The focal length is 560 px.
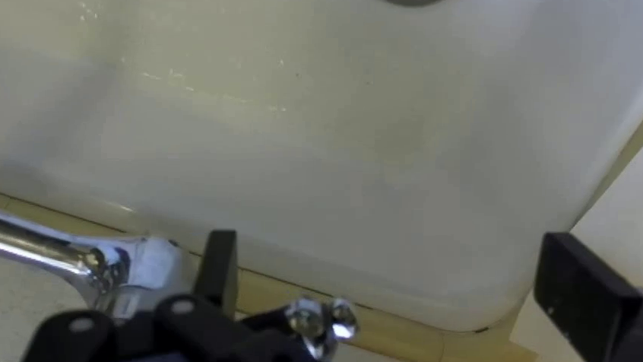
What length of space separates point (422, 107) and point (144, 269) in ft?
1.18

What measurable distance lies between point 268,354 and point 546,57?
42.1 centimetres

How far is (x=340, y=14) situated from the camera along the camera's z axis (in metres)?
0.47

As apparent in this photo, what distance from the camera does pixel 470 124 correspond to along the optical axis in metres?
0.50

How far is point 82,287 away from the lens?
7.30 inches

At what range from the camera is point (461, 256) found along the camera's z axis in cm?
43.9

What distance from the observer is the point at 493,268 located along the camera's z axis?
1.385 ft

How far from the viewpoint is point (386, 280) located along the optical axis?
1.344 ft

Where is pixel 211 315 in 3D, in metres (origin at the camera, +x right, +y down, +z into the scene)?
(-0.022, 0.027, 0.110)

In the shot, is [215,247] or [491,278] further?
[491,278]

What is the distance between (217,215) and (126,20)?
0.618 ft

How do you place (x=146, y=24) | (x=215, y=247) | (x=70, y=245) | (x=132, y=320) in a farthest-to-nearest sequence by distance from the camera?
(x=146, y=24)
(x=70, y=245)
(x=215, y=247)
(x=132, y=320)

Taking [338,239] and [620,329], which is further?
[338,239]

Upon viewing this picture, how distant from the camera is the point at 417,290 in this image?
41.6 centimetres

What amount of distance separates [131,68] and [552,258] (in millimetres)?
395

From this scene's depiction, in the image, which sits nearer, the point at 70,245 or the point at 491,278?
the point at 70,245

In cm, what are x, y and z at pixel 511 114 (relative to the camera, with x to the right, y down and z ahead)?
(15.3, -5.3, 46.4)

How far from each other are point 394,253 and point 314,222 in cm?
6.7

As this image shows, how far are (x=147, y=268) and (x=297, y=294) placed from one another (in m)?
0.20

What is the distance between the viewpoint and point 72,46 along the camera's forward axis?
17.65 inches

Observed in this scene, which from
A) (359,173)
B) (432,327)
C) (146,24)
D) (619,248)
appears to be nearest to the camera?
(619,248)

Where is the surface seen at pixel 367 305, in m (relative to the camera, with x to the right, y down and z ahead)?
(0.032, 0.089, 0.401)

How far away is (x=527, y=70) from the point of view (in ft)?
1.53
